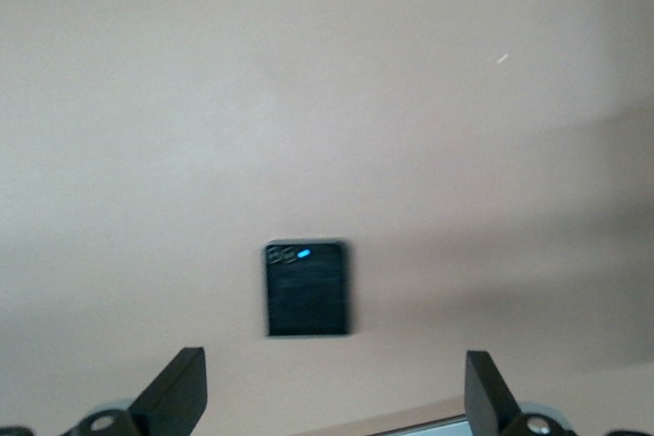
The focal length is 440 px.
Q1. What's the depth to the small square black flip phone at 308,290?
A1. Around 38.4 centimeters.

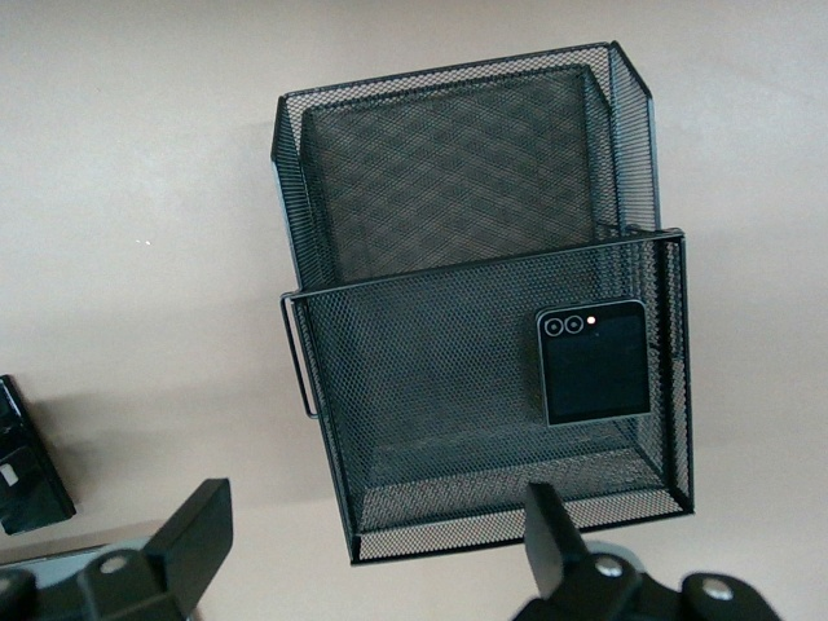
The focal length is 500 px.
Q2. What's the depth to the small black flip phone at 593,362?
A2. Around 33.2 centimeters.

